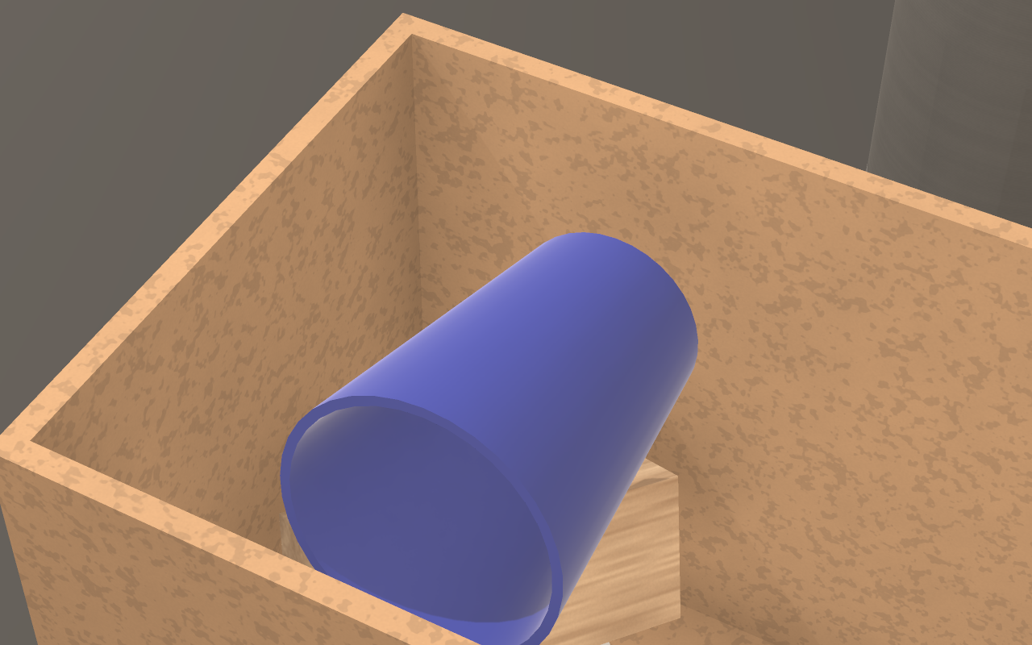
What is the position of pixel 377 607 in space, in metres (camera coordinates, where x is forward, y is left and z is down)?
(0.477, 0.032, 0.065)

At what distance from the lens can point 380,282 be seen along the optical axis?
670 millimetres

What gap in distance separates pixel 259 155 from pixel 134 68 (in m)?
0.09

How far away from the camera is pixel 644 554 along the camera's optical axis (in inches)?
25.72

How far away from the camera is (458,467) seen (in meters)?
0.59

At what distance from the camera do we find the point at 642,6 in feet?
3.27

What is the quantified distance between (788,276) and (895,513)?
0.10 metres

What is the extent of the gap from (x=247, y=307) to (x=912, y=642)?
0.847 ft

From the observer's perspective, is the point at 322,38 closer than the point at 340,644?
No

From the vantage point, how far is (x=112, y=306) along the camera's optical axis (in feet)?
2.80

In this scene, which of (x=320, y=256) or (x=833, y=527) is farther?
(x=833, y=527)

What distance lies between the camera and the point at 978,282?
0.58 metres

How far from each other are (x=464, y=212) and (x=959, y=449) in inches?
6.76

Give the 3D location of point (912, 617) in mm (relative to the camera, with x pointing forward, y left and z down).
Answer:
(688, -131, 97)

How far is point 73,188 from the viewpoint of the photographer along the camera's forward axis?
2.967 ft

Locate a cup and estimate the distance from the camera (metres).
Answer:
[530, 402], 0.519 metres

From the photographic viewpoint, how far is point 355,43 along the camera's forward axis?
97.7 centimetres

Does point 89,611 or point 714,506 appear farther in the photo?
point 714,506
